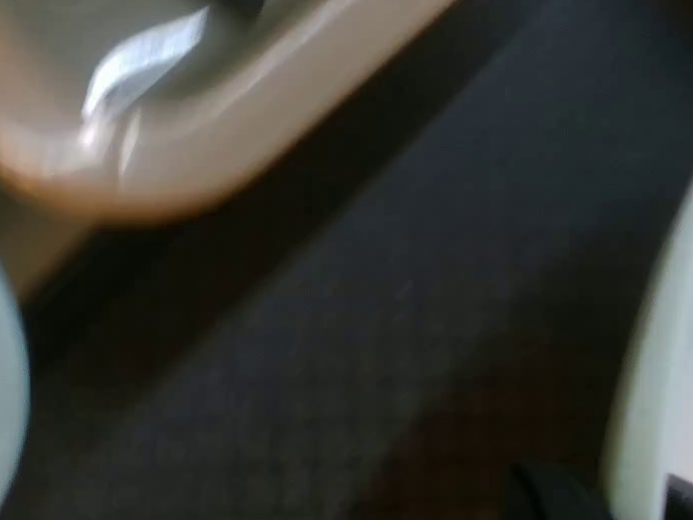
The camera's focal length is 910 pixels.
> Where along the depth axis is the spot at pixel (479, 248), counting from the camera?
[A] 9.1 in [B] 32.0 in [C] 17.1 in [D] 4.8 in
[A]
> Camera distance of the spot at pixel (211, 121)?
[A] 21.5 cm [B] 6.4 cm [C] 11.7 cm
[C]
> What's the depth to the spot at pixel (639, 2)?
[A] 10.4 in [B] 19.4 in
[A]
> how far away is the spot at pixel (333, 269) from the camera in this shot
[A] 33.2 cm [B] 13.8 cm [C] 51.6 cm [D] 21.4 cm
[D]
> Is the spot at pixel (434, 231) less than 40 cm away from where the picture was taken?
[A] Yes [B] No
[A]
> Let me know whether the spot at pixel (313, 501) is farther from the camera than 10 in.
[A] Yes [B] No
[B]
